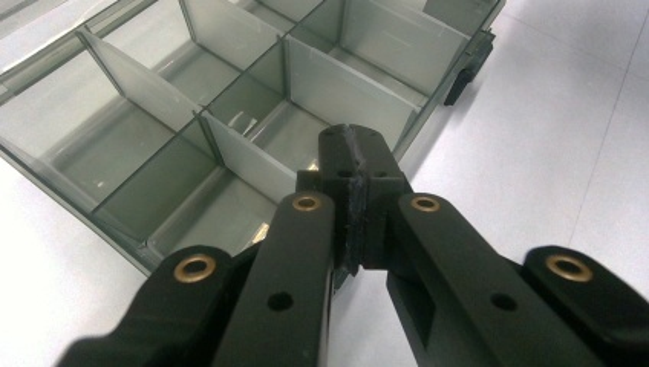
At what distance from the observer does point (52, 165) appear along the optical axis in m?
0.149

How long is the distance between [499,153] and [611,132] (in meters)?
0.069

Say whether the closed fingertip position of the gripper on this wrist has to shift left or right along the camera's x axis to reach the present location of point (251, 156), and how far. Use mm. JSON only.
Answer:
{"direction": "left", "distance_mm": 30}

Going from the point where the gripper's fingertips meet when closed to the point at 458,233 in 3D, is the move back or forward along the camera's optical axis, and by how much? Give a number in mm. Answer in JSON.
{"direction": "back", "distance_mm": 41}

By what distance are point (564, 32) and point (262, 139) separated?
205 millimetres

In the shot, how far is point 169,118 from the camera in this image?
14.9 cm

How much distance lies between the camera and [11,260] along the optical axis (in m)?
0.131

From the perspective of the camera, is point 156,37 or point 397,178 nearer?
point 397,178

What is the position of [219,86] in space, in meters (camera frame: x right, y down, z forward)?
(-0.055, -0.051, 0.173)

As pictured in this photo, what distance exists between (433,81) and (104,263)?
0.170 metres

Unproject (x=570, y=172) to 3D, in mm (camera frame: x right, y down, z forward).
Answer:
(124, -6, 166)

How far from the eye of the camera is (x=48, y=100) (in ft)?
0.536

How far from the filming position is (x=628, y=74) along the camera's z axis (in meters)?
0.199

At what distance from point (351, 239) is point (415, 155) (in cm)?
8.9

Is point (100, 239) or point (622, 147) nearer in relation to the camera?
point (100, 239)

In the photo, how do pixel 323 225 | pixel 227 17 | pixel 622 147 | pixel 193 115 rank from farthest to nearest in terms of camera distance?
pixel 622 147
pixel 227 17
pixel 193 115
pixel 323 225

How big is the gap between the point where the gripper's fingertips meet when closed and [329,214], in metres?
0.037

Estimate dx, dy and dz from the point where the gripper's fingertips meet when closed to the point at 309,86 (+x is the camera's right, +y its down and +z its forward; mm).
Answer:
(-11, -40, 44)

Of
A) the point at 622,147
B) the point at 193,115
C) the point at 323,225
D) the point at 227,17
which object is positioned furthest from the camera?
the point at 622,147

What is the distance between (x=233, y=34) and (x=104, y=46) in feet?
0.175

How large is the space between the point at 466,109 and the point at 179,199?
150 millimetres

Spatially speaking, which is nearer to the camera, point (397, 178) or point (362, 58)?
point (397, 178)

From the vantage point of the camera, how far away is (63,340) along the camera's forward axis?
12.1 centimetres

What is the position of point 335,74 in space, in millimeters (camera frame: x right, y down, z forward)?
(5, -44, 134)

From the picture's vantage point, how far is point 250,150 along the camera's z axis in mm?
113

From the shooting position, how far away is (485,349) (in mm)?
44

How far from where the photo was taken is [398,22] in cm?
15.4
